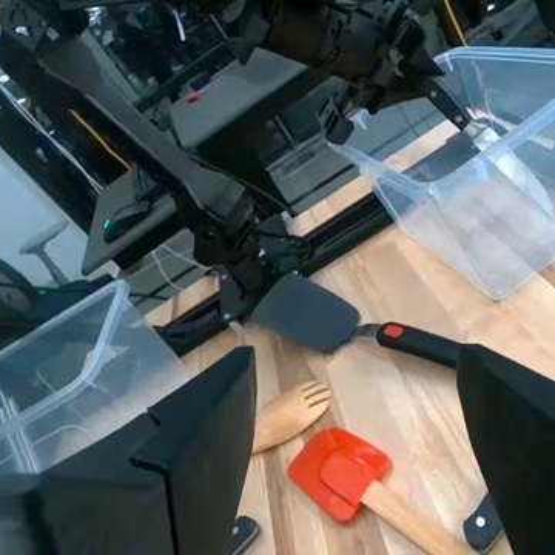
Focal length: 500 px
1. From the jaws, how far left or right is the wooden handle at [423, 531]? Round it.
right 6 cm
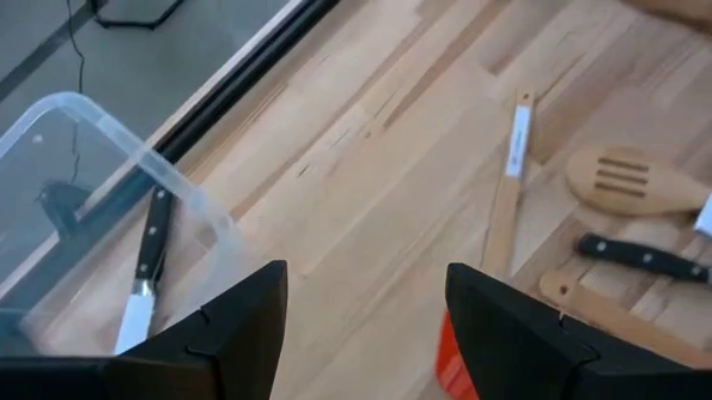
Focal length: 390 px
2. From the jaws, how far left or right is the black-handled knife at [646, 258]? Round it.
right 25 cm
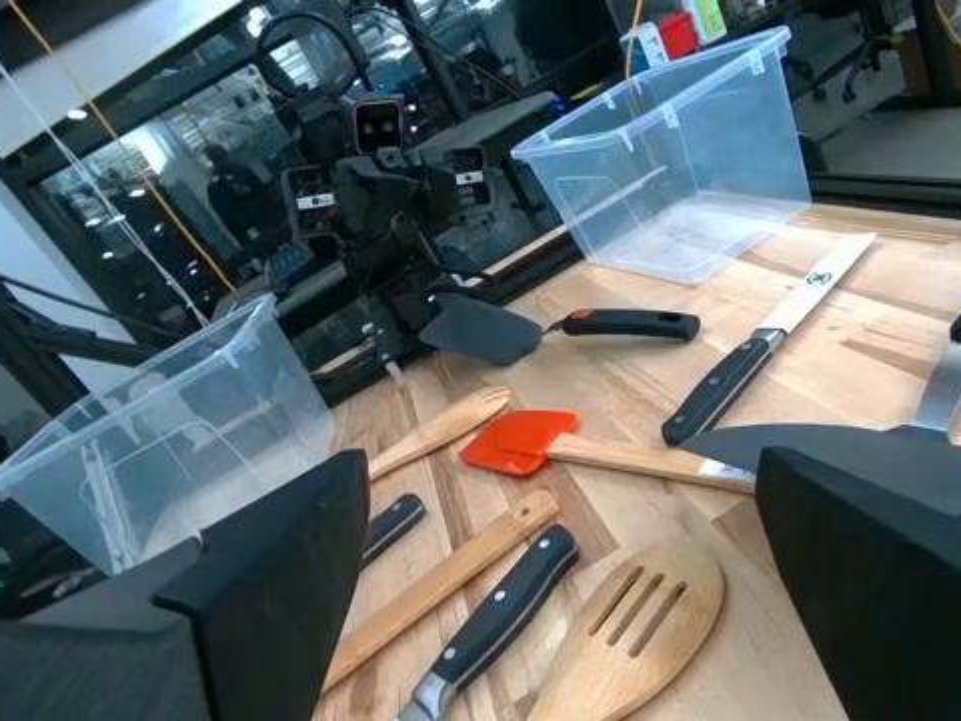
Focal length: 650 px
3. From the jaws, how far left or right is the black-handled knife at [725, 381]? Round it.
right 12 cm
